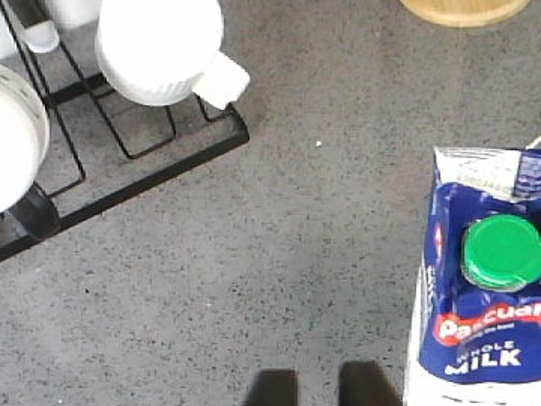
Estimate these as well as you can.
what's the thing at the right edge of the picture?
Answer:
It's a blue and white carton of Pascual whole milk with a green cap.
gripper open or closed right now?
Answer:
It's open, with a gap between the two fingertips.
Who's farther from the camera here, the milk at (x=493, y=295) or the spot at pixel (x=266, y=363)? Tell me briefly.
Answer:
That would be the spot at pixel (x=266, y=363).
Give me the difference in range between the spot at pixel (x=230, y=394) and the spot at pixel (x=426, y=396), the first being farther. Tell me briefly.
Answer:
Depth difference is 8.6 centimetres.
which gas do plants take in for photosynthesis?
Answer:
carbon dioxide
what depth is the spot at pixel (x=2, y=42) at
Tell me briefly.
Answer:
It's about 70.2 centimetres away.
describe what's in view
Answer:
A speckled grey countertop with white mugs on a black wire rack at the upper left, a milk carton on the right, part of a round wooden item at the top, and two dark gripper tips at the bottom.
